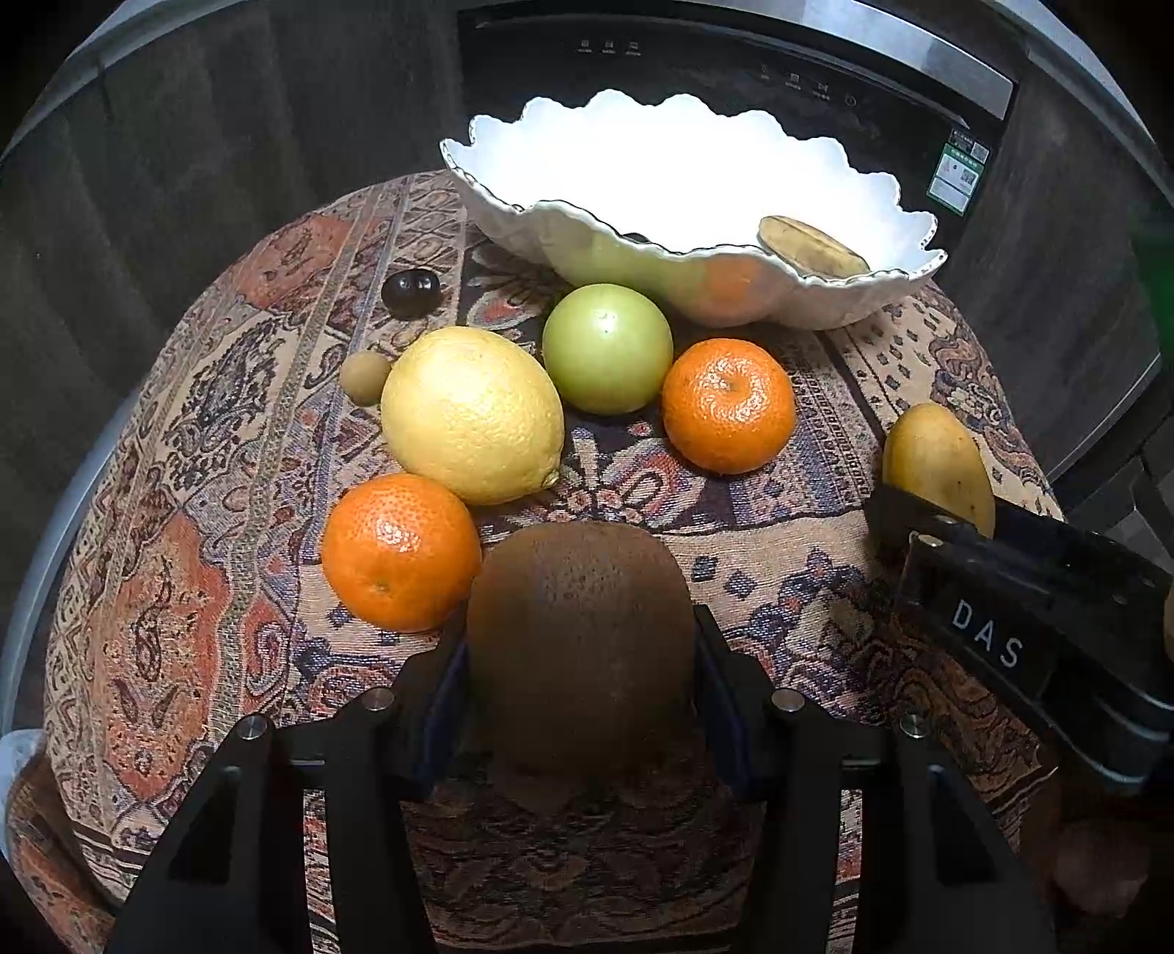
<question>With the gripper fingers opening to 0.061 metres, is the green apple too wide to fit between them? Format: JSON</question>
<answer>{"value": false}</answer>
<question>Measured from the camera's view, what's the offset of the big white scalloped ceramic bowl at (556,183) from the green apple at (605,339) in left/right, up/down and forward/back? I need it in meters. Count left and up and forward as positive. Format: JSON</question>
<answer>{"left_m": 0.024, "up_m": 0.156, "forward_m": 0.102}</answer>
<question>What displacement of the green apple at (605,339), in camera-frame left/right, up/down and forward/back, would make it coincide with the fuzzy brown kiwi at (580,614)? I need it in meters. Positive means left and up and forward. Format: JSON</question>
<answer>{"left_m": 0.008, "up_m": -0.076, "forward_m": -0.058}</answer>
